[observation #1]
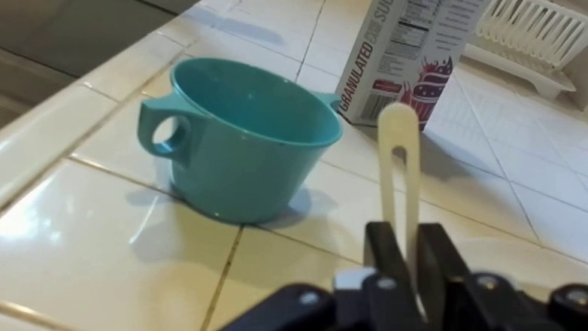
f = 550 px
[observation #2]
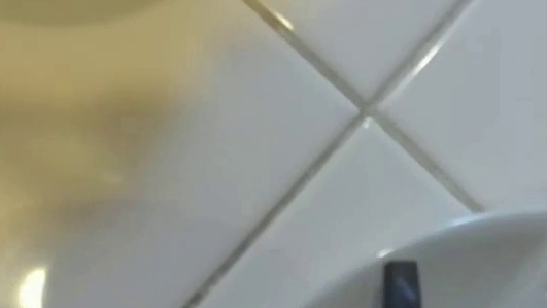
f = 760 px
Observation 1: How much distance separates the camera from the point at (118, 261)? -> 0.247 m, roughly.
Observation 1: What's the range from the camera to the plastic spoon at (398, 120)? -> Estimated at 0.205 m.
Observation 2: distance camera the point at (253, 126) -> Close to 0.199 m.
